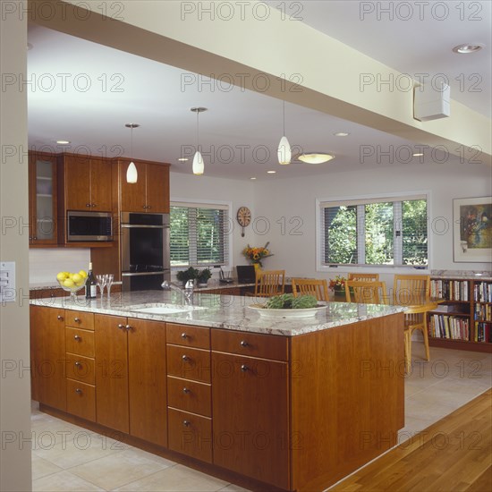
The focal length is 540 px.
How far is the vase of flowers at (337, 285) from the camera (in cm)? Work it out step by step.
Edges: (337, 275), (337, 297)
Physical span ≈ 24.3 cm
Apparent span = 297 − 275 = 22 px
Distance from the camera = focal length × physical span ÷ apparent span = 540 × 24.3 ÷ 22 = 596.5 cm
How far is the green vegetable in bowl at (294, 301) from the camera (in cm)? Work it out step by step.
Edges: (266, 301), (317, 301)
Physical span ≈ 29.1 cm
Apparent span = 317 − 266 = 51 px
Distance from the camera = focal length × physical span ÷ apparent span = 540 × 29.1 ÷ 51 = 308.1 cm
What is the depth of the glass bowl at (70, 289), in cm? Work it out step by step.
Edges: (58, 283), (85, 283)
Physical span ≈ 21.0 cm
Apparent span = 85 − 58 = 27 px
Distance from the camera = focal length × physical span ÷ apparent span = 540 × 21.0 ÷ 27 = 420.0 cm
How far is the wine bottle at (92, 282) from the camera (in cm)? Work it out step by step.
Edges: (91, 262), (91, 299)
Physical span ≈ 29.0 cm
Apparent span = 299 − 262 = 37 px
Distance from the camera = focal length × physical span ÷ apparent span = 540 × 29.0 ÷ 37 = 423.2 cm
